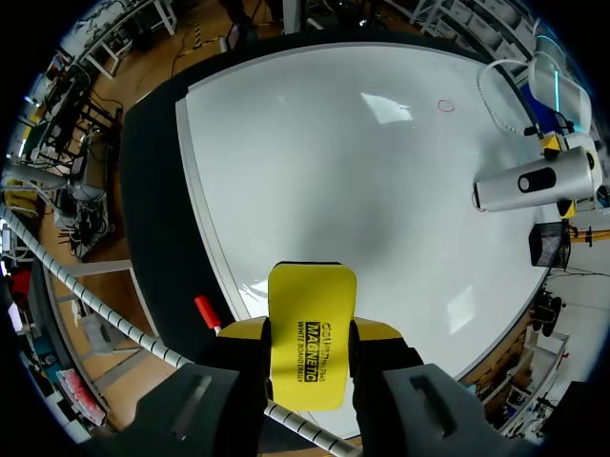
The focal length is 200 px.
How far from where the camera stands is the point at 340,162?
202 mm

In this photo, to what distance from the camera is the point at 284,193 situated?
19.9 centimetres

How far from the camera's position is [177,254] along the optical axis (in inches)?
7.60

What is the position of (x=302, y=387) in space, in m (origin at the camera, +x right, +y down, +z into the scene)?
(-0.004, 0.089, 0.091)

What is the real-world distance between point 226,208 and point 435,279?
0.249m

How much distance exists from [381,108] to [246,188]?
0.194m

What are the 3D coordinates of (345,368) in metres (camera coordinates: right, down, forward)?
(0.019, 0.073, 0.090)

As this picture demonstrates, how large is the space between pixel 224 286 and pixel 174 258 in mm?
71

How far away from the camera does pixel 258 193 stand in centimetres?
19.8

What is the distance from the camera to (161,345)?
190mm

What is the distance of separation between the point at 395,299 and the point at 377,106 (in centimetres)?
23.5

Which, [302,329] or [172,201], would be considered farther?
[172,201]

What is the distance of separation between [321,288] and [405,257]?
14.4cm

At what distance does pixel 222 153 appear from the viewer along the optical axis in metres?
0.198

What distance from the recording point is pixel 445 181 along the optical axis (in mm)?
208

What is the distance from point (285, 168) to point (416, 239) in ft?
0.529

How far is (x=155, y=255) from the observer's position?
0.628 ft

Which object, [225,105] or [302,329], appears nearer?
[302,329]

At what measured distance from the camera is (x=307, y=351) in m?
0.091

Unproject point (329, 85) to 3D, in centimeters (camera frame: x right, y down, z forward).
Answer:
(2.5, -19.1, 20.8)
